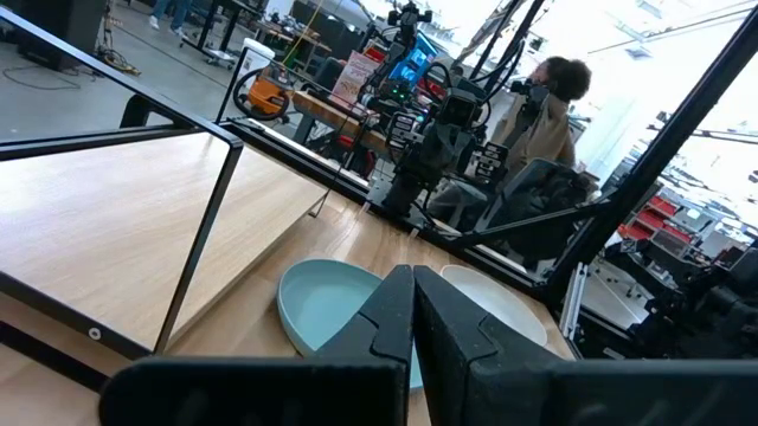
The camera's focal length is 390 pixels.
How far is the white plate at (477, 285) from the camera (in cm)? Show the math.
Actual span: about 19.2 cm
Edge pixels: (447, 265), (545, 333)
Span in the image = sqrt((545 - 447)^2 + (333 - 265)^2) = 119 px
Depth = focal length * actual span / span in the image = 390 * 19.2 / 119 = 62.9 cm
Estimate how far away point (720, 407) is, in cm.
3.6
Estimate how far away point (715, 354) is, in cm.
73.3
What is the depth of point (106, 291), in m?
0.246
